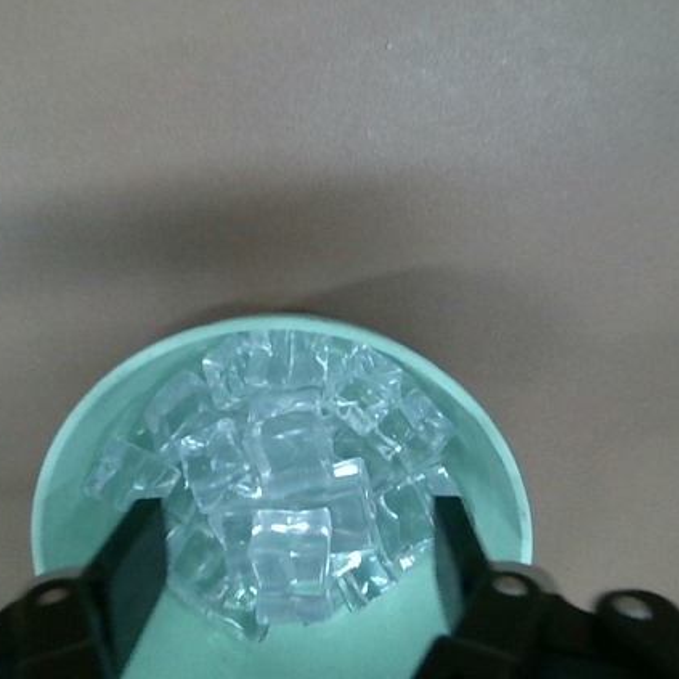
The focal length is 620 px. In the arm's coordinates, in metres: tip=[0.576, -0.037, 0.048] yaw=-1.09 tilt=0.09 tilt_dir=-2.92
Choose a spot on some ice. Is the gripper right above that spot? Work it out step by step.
Ice: at (278, 493)
Going straight down, the gripper lands at: (305, 472)
Gap right in the picture ≈ -0.009 m
Gap up in the picture ≈ -0.008 m
Picture right, in the arm's axes = (cos(yaw), sin(yaw)) = (cos(-1.09), sin(-1.09)) = (0.462, -0.887)
Picture up, in the arm's axes = (-sin(yaw), cos(yaw)) = (0.887, 0.462)
Move = gap right × picture right + gap up × picture up = -0.009 × (0.462, -0.887) + (-0.008) × (0.887, 0.462) = (-0.011, 0.004) m
Target = tip + move = (0.576, -0.037) + (-0.011, 0.004) = (0.565, -0.033) m
Length of the move = √((-0.011)² + 0.004²) = 0.012 m
Lined up (within 0.02 m)? 0.012 < 0.02, so yes
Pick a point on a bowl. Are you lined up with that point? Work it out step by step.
Bowl: at (79, 472)
Going straight down, the gripper lands at: (305, 472)
Gap right in the picture ≈ -0.062 m
Gap up in the picture ≈ 0.008 m
Picture right, in the arm's axes = (cos(yaw), sin(yaw)) = (cos(-1.09), sin(-1.09)) = (0.462, -0.887)
Picture up, in the arm's axes = (-sin(yaw), cos(yaw)) = (0.887, 0.462)
Move = gap right × picture right + gap up × picture up = -0.062 × (0.462, -0.887) + 0.008 × (0.887, 0.462) = (-0.022, 0.059) m
Target = tip + move = (0.576, -0.037) + (-0.022, 0.059) = (0.554, 0.022) m
Length of the move = √((-0.022)² + 0.059²) = 0.063 m
Lined up (within 0.02 m)? 0.063 ≥ 0.02, so no
